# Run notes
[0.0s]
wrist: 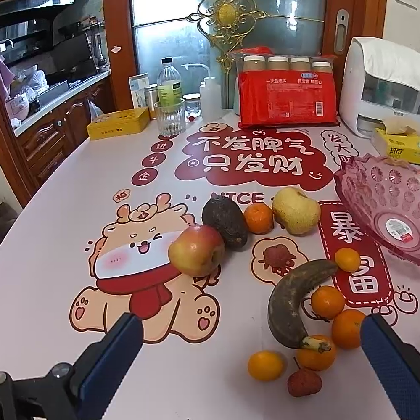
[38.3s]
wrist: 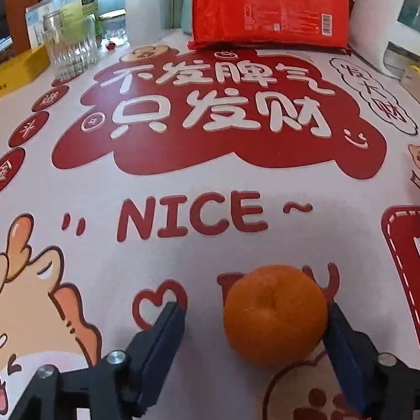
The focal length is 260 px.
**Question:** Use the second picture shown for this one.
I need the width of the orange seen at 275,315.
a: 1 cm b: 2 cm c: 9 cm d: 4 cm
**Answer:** d

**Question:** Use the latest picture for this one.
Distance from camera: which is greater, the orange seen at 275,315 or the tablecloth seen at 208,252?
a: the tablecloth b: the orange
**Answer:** a

